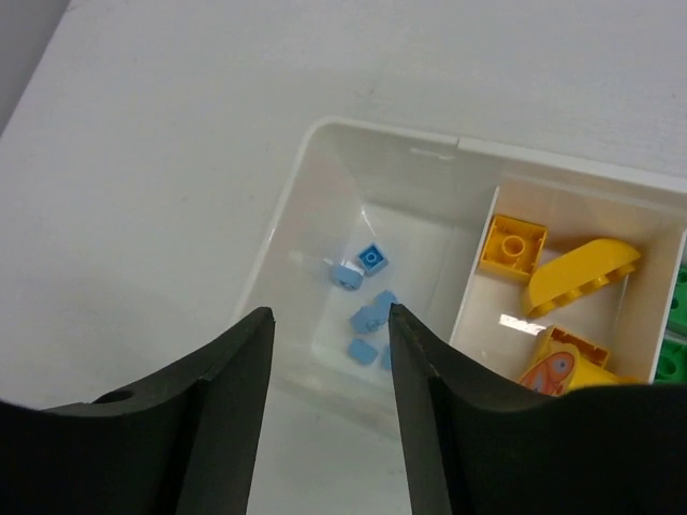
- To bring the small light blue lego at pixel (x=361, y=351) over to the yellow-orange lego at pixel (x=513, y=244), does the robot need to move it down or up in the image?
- up
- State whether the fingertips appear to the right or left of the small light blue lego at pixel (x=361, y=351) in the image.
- left
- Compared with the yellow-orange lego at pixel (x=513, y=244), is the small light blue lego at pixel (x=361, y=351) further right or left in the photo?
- left
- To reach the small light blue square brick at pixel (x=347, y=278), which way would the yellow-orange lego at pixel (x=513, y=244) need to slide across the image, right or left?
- left
